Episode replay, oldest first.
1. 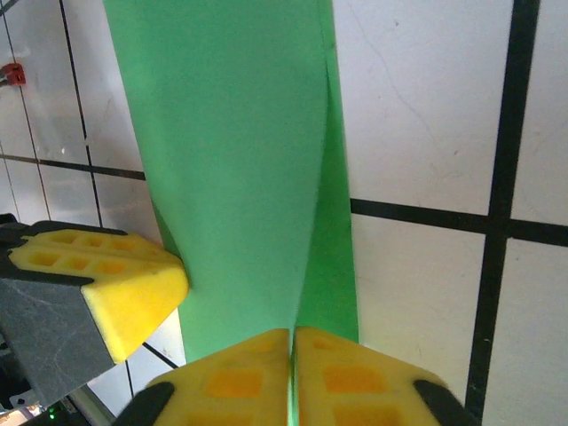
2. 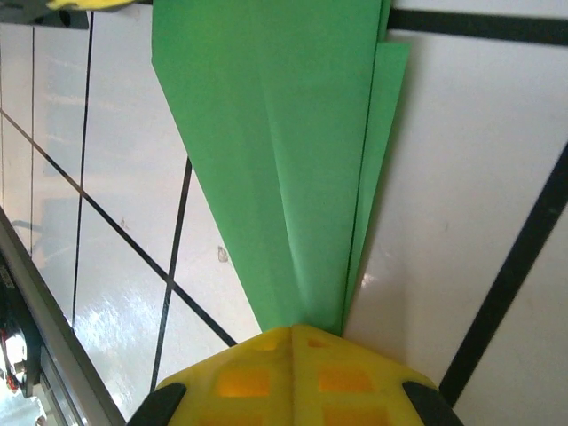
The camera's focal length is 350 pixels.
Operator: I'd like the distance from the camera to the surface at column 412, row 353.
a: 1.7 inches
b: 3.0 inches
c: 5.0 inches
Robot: b
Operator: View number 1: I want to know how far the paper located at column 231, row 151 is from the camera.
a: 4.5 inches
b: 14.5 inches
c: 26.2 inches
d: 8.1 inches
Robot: a
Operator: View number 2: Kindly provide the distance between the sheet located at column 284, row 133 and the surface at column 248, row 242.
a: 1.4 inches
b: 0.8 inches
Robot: a
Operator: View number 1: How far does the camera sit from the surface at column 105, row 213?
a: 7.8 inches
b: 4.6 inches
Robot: a
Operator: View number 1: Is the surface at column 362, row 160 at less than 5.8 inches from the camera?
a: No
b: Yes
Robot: b
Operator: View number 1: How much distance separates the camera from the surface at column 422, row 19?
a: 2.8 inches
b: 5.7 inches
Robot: a
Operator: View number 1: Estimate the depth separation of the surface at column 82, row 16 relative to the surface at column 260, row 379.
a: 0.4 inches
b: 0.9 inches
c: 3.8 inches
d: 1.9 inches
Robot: c
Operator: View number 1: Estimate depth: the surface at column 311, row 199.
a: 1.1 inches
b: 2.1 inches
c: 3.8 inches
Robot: c
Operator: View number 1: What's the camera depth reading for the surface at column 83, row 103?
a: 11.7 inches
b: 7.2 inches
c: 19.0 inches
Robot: b
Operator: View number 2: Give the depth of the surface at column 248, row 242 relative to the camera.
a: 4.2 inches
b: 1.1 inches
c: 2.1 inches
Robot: a
